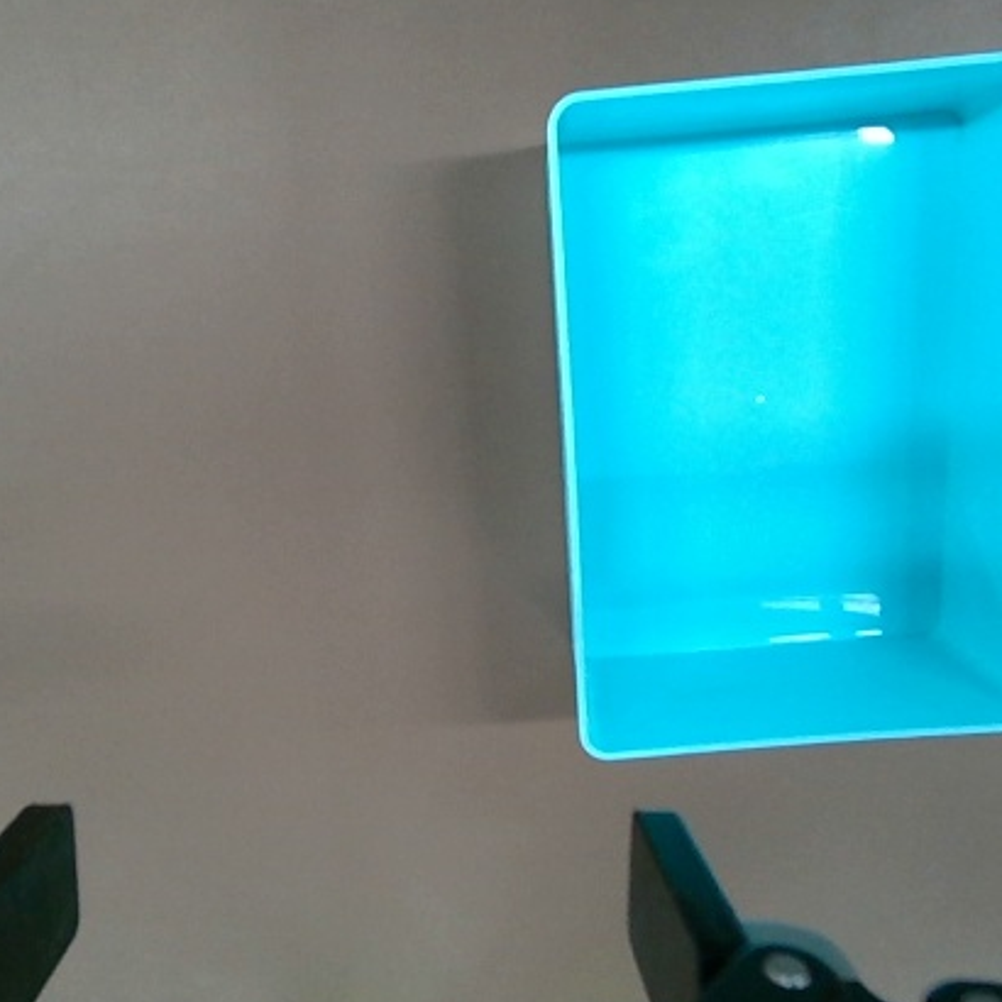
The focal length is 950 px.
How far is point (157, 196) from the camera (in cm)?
52.0
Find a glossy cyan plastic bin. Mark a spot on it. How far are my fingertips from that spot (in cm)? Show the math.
Where the fingertips would meet: at (361, 832), depth: about 16.4 cm
Glossy cyan plastic bin: at (812, 216), depth: about 51.3 cm
Ahead = object depth - fingertip depth = 51.3 - 16.4 = 34.9 cm
Right of the fingertips: about 22.3 cm
Down from the fingertips: about -20.8 cm
Total distance = sqrt(ahead^2 + right^2 + down^2) = sqrt(34.9^2 + 22.3^2 + (-20.8)^2) = 46.3 cm
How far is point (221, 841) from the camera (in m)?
0.613
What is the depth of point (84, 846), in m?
0.616
